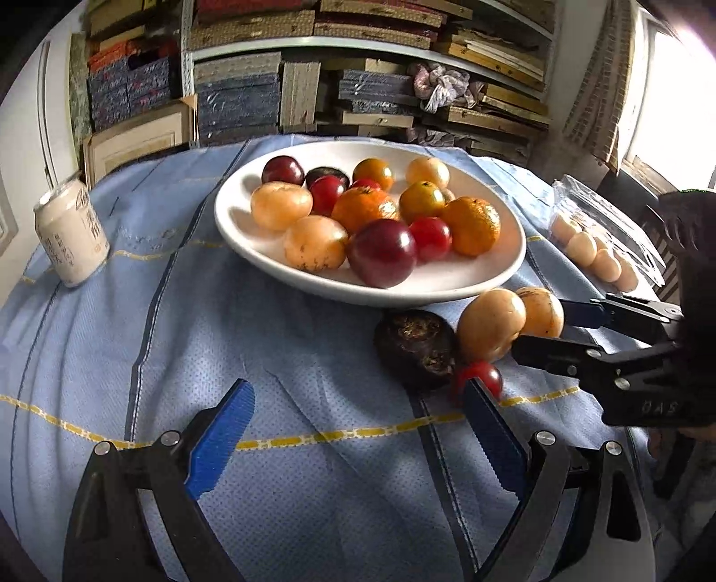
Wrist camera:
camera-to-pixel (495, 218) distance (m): 0.184
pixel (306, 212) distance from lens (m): 0.193
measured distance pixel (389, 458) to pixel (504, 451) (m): 0.058
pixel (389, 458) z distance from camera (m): 0.113
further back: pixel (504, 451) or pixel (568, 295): pixel (568, 295)
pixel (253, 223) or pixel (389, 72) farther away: pixel (389, 72)
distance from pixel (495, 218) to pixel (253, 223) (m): 0.185
